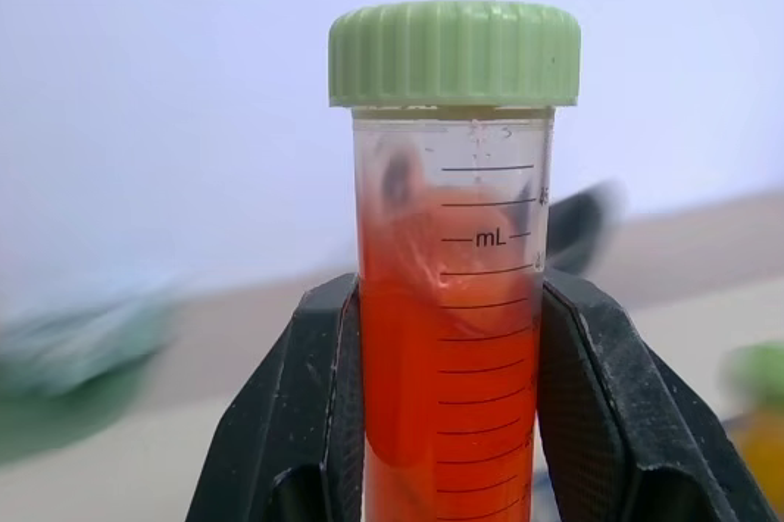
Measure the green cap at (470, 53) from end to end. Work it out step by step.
True span ≈ 3.2 cm
Edge pixels: (330, 53), (578, 53)
Apparent span = 578 − 330 = 248 px
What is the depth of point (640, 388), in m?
0.064
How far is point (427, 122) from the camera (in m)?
0.071
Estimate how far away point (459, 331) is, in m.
0.077
